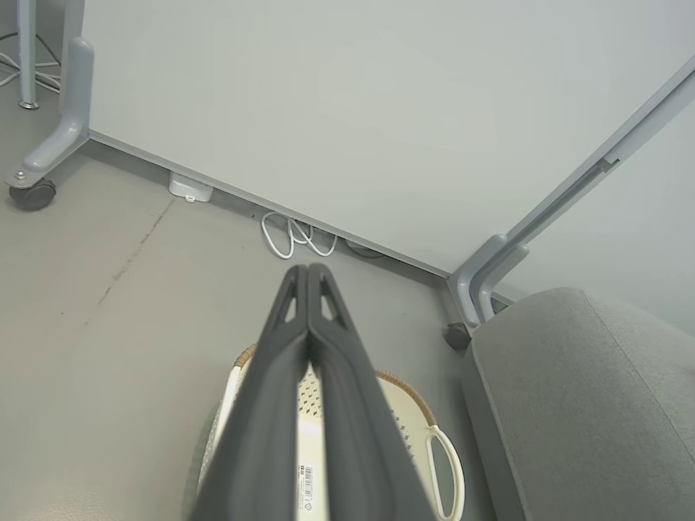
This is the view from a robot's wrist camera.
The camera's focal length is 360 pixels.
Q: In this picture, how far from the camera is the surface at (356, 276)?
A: 0.923 m
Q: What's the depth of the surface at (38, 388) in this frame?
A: 0.419 m
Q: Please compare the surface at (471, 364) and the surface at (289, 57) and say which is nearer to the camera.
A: The surface at (289, 57)
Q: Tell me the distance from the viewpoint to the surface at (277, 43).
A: 0.590 m
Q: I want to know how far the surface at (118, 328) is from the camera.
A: 0.522 m
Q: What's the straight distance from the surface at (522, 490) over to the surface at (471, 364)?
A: 0.239 m
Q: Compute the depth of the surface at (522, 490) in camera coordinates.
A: 0.543 m
